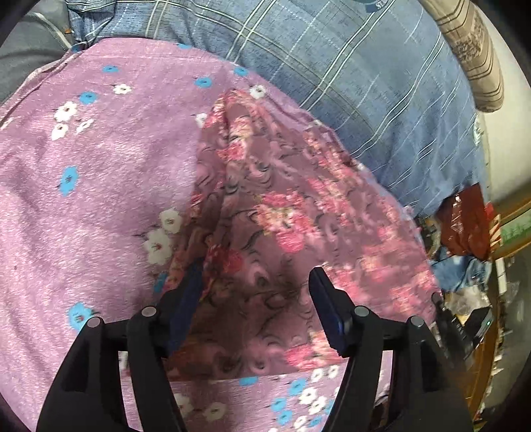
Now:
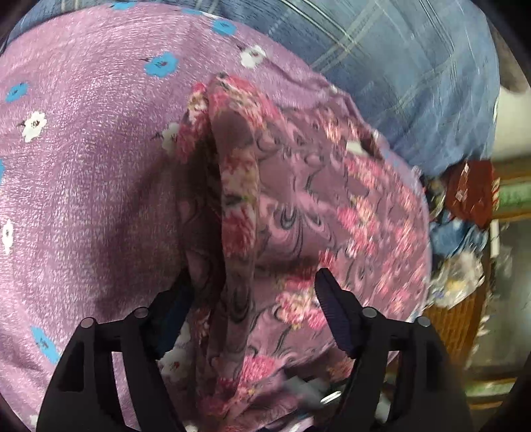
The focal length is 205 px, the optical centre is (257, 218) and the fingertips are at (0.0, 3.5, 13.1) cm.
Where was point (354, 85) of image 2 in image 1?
[334, 122]
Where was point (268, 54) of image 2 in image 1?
[267, 92]
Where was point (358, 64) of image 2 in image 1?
[334, 102]
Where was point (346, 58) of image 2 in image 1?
[325, 98]
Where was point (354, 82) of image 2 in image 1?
[334, 119]
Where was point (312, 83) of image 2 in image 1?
[300, 116]
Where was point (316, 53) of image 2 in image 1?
[303, 96]
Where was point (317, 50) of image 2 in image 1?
[303, 93]
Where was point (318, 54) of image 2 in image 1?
[304, 96]
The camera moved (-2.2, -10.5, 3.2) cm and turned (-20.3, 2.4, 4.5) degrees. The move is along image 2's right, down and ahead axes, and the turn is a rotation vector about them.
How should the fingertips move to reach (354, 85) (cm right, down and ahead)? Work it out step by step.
In image 1: (334, 122)
Lens distortion: too large to triangulate
Estimated depth ≈ 21.2 cm
Right of the camera ≈ 13.2 cm
Down from the camera ≈ -18.1 cm
From the fingertips = (right, down, depth) − fingertips = (13.2, -18.1, 21.2) − (0.0, 3.5, 13.1) = (13.2, -21.6, 8.1) cm
Would the fingertips close on that exact spot? no
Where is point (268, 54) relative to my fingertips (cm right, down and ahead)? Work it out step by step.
In image 1: (267, 92)
Lens distortion: significant, but it mostly cancels in the depth
Without the rotation = (267, 92) rotated by (20.3, -2.4, -4.5) degrees = (243, -43)
Parallax in y = -43 − 54 = -97 px
Pixels from centre = -43 − 218 = -261 px
Depth = (focal length × move down − pixels from centre × move ahead) ÷ parallax = (205 × (-10.5) − (-261) × 3.2) ÷ (-97) = (-2152.5 − (-835.2)) ÷ (-97) = -1317.3 ÷ (-97) = 13.6 cm
Right of the camera ≈ 1.0 cm
Down from the camera ≈ -14.2 cm
From the fingertips = (right, down, depth) − fingertips = (1.0, -14.2, 13.6) − (0.0, 3.5, 13.1) = (1.0, -17.7, 0.5) cm
Would the fingertips close on that exact spot? no
